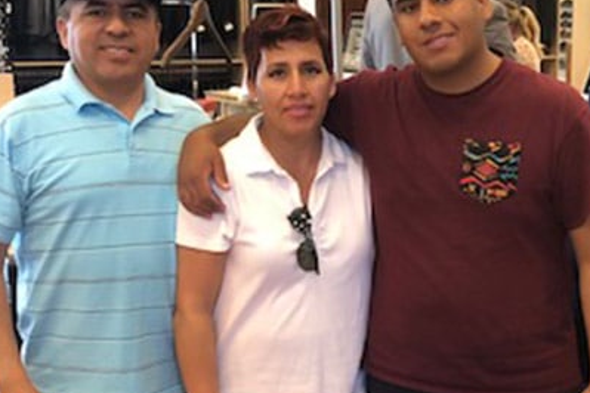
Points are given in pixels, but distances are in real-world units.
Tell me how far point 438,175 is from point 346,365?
0.38 m

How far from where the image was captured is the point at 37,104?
1.85 meters

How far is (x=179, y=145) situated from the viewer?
1.88 metres

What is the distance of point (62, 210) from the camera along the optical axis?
5.94 ft

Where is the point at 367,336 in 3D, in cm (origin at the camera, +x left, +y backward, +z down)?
(-13, -180, 25)

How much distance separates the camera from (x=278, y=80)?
1744 mm

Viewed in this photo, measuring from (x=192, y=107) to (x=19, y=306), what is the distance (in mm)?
493

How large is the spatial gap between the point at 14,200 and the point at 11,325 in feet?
0.75

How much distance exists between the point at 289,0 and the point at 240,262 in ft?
20.8

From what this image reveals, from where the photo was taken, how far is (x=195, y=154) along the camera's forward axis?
178cm

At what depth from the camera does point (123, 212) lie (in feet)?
5.97

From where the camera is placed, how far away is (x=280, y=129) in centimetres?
175

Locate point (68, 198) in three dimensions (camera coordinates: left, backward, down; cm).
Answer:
(39, -181, 0)

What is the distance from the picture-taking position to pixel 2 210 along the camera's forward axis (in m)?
1.81

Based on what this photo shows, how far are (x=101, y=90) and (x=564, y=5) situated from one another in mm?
7311

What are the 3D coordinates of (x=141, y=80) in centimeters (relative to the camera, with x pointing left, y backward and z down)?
(28, -190, -21)

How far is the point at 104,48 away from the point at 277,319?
0.57 meters

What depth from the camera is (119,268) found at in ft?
5.98
